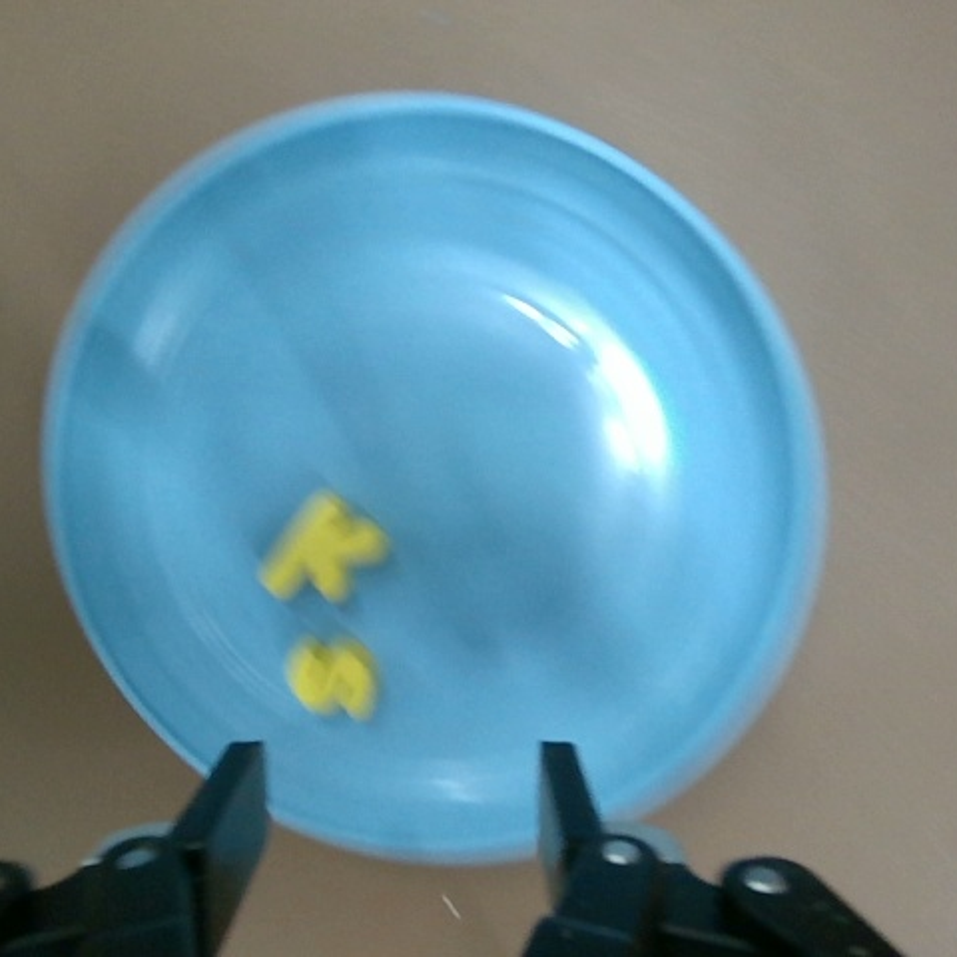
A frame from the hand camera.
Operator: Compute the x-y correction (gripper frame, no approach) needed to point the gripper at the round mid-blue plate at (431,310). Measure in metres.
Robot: The move is 0.006 m right and 0.105 m up.
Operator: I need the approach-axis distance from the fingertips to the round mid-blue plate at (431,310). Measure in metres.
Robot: Something like 0.048 m.
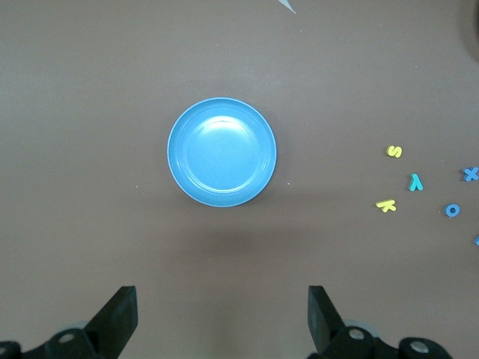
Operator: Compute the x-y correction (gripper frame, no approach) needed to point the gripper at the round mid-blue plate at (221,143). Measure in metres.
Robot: The move is 0.027 m left and 0.101 m up.
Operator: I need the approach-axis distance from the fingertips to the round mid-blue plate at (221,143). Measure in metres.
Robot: Something like 0.385 m.
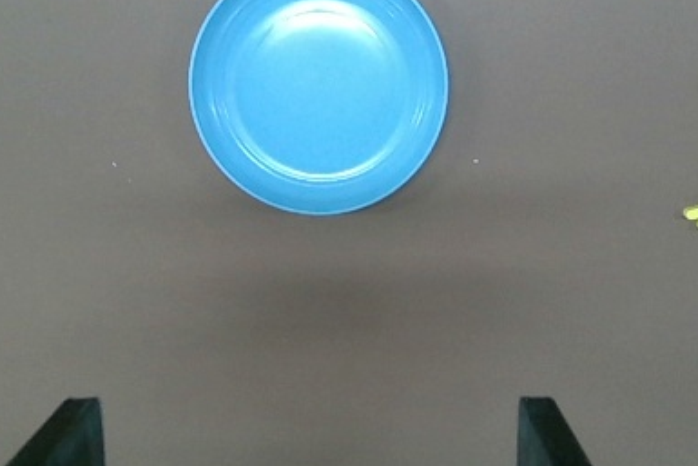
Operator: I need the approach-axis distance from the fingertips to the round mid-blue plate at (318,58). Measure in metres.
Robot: Something like 0.395 m.
